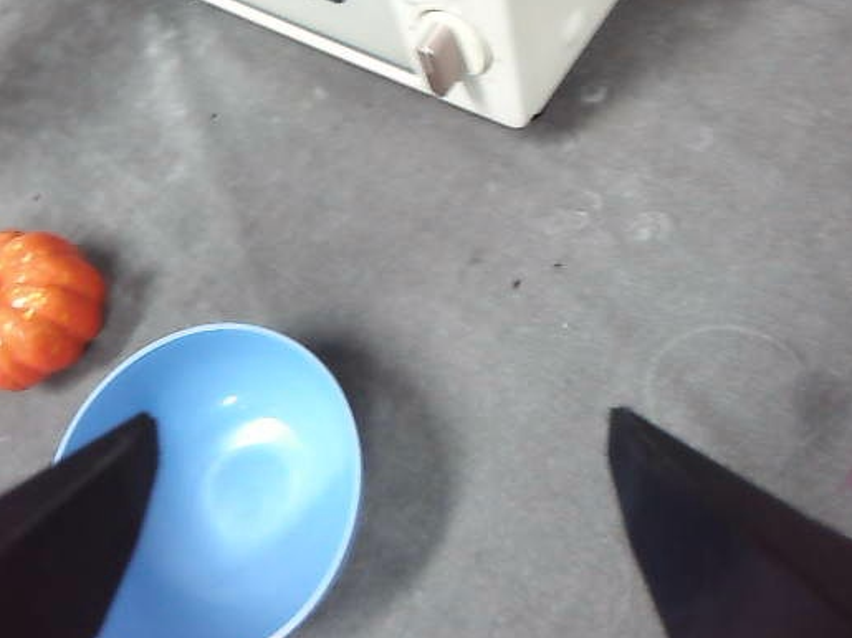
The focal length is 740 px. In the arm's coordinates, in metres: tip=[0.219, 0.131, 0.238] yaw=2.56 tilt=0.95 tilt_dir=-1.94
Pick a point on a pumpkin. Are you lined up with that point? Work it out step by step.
Pumpkin: at (14, 309)
Going straight down, the gripper lands at: (527, 597)
Error right in the image ≈ -0.230 m
Error up in the image ≈ 0.126 m
Image right, in the arm's axes = (cos(yaw), sin(yaw)) = (cos(2.56), sin(2.56)) = (-0.836, 0.549)
Image up, in the arm's axes = (-sin(yaw), cos(yaw)) = (-0.549, -0.836)
Move = error right · image right + error up · image up = -0.230 · (-0.836, 0.549) + 0.126 · (-0.549, -0.836) = (0.123, -0.232) m
Target = tip + move = (0.219, 0.131) + (0.123, -0.232) = (0.342, -0.101) m
Length of the move = √(0.123² + (-0.232)²) = 0.263 m
Lined up (within 0.02 m)? 0.263 ≥ 0.02, so no
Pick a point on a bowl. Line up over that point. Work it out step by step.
Bowl: at (239, 483)
Going straight down, the gripper lands at: (527, 597)
Error right in the image ≈ -0.126 m
Error up in the image ≈ 0.049 m
Image right, in the arm's axes = (cos(yaw), sin(yaw)) = (cos(2.56), sin(2.56)) = (-0.836, 0.549)
Image up, in the arm's axes = (-sin(yaw), cos(yaw)) = (-0.549, -0.836)
Move = error right · image right + error up · image up = -0.126 · (-0.836, 0.549) + 0.049 · (-0.549, -0.836) = (0.078, -0.110) m
Target = tip + move = (0.219, 0.131) + (0.078, -0.110) = (0.297, 0.021) m
Length of the move = √(0.078² + (-0.110)²) = 0.135 m
Lined up to begin with (within 0.02 m)? 0.135 ≥ 0.02, so no
